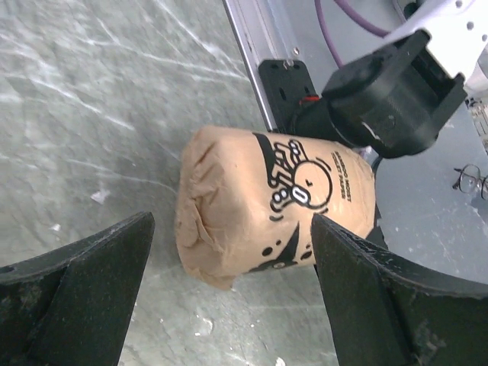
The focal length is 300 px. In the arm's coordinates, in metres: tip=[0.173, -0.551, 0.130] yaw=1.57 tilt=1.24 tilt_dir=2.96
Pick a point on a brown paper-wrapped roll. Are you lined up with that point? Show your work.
Brown paper-wrapped roll: pixel (274, 206)
Going straight down, the gripper lands at: (221, 231)
Gap right in the image ≈ 0.031 m
Gap up in the image ≈ 0.017 m
Image right, in the arm's axes = (cos(yaw), sin(yaw)) = (cos(1.57), sin(1.57)) = (0.001, 1.000)
Image up, in the arm's axes = (-sin(yaw), cos(yaw)) = (-1.000, 0.001)
Move = gap right * image right + gap up * image up = 0.031 * (0.001, 1.000) + 0.017 * (-1.000, 0.001) = (-0.017, 0.031) m
New position = tip + move = (0.173, -0.551) + (-0.017, 0.031) = (0.156, -0.520) m
Length of the move = sqrt((-0.017)^2 + 0.031^2) = 0.035 m
Lined up (within 0.02 m)? 0.035 >= 0.02, so no
